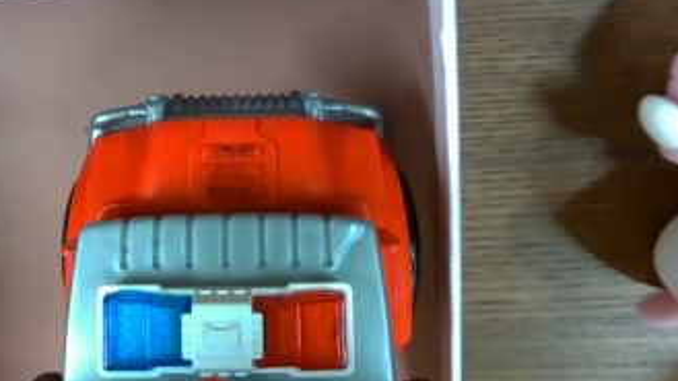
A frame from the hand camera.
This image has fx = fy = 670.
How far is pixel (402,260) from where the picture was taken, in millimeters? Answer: I'd estimate 97mm.
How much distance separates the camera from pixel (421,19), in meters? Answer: Approximately 0.19m.
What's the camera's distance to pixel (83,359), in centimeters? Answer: The camera is 8cm from pixel (83,359).
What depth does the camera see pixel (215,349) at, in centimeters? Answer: Looks like 8cm.
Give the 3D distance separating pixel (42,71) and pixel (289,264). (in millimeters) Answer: I'd say 145mm.
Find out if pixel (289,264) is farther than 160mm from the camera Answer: No.
